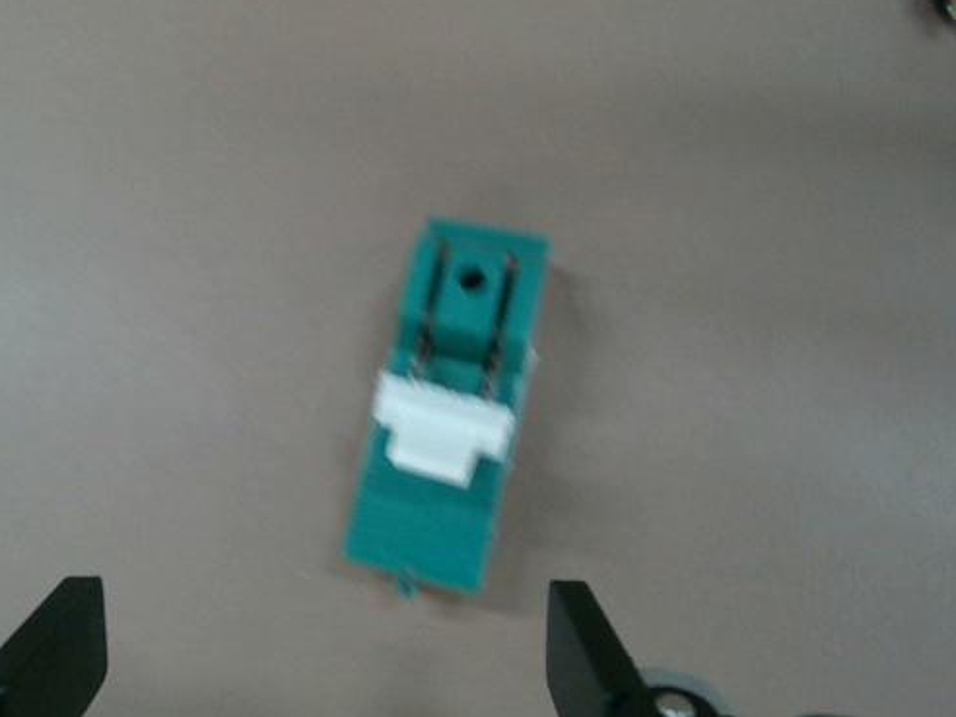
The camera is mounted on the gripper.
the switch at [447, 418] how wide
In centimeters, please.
To fit around the switch at [447, 418], the fingers should spread 4.1 cm.
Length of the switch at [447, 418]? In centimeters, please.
The physical length of the switch at [447, 418] comes to roughly 12.3 cm.
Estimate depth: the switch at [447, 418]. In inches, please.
From where the picture was taken, the switch at [447, 418] is about 8.4 in away.
